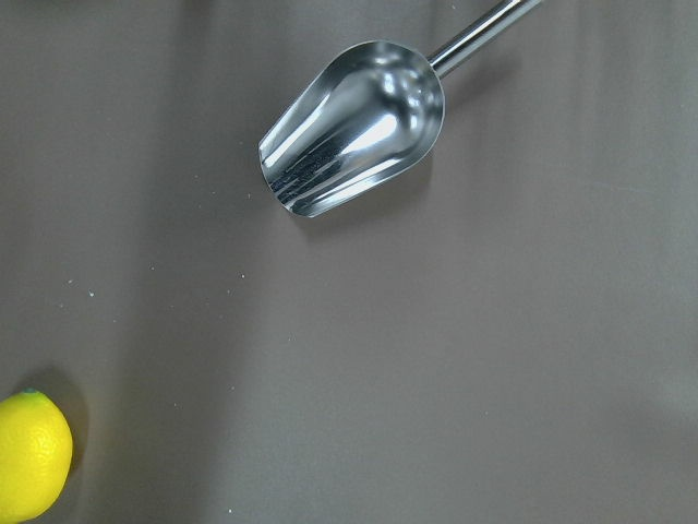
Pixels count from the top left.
Prompt: How far does point (486, 500) lie from the point of view of this shot, in millimeters?
Response: 393

Prompt: Compute the depth of point (15, 222) in camera coordinates. (in millimeters)
Response: 393

Prompt: What's the camera's distance to point (289, 316), in millimeters?
Response: 396

Prompt: How far is point (24, 20) from me, looking through this camera, in millimeters?
Response: 400

Prompt: Distance of point (40, 59) from the lens, in millimeters?
Response: 399

Prompt: Any idea how far point (272, 157) is from point (24, 20), in millimeters?
Response: 231

Prompt: Camera distance of point (343, 430), in millimeters?
Response: 393

Prompt: Please tell me the depth of point (272, 157) as seen from the camera. (in millimeters)
Response: 384

